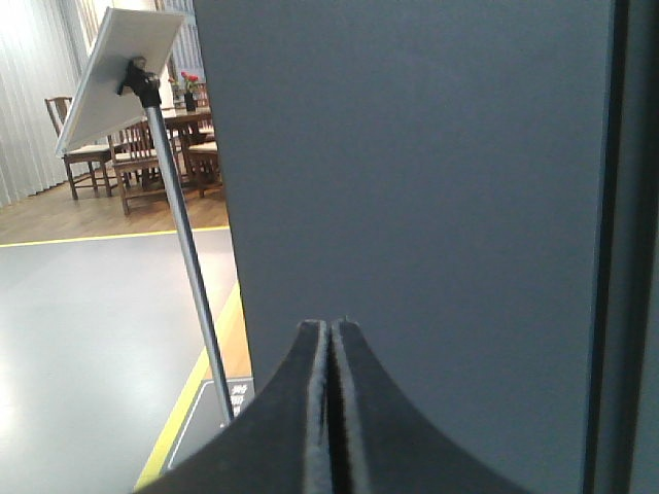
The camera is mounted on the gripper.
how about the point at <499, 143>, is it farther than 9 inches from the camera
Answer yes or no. Yes.
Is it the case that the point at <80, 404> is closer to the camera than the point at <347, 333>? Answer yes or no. No.
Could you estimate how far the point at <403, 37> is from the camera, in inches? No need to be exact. 19 inches.
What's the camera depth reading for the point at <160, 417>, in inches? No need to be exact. 61 inches.
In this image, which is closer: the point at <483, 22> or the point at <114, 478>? The point at <483, 22>.
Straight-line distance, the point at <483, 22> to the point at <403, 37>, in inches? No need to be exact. 3 inches.
